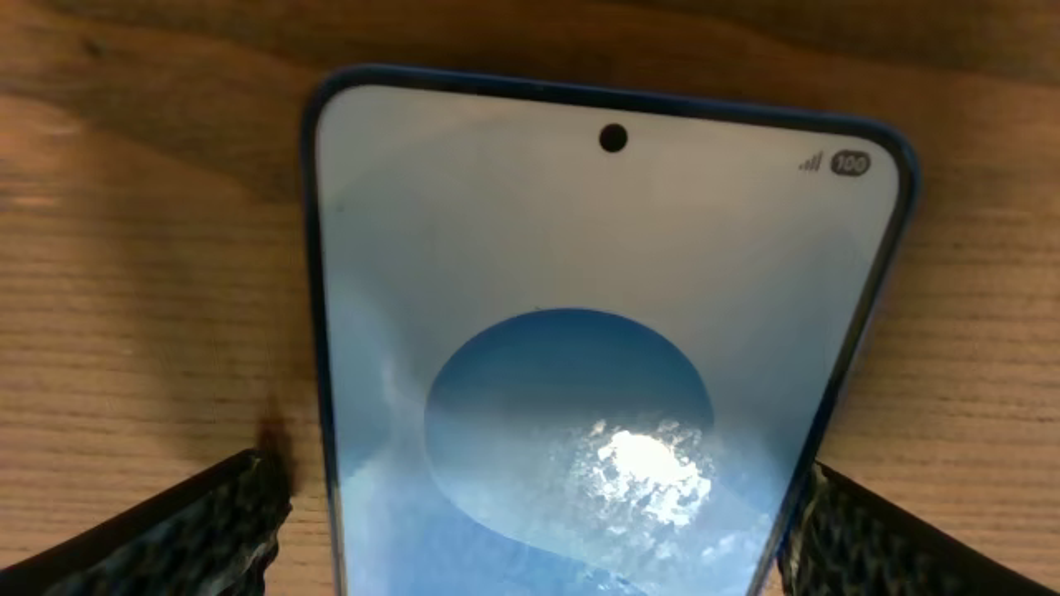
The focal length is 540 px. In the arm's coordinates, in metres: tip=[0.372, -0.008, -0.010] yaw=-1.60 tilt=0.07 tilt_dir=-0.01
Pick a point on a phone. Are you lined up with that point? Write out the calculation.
Phone: at (602, 254)
Spot straight below the gripper: (528, 489)
Gap right in the picture ≈ 0.009 m
Gap up in the picture ≈ 0.045 m
Picture right, in the arm's axes = (cos(yaw), sin(yaw)) = (cos(-1.60), sin(-1.60)) = (-0.029, -1.000)
Picture up, in the arm's axes = (-sin(yaw), cos(yaw)) = (1.000, -0.029)
Move = gap right × picture right + gap up × picture up = 0.009 × (-0.029, -1.000) + 0.045 × (1.000, -0.029) = (0.045, -0.010) m
Goal = tip + move = (0.372, -0.008) + (0.045, -0.010) = (0.417, -0.018) m
Length of the move = √(0.045² + (-0.010)²) = 0.046 m
Lined up (within 0.02 m)? 0.046 ≥ 0.02, so no
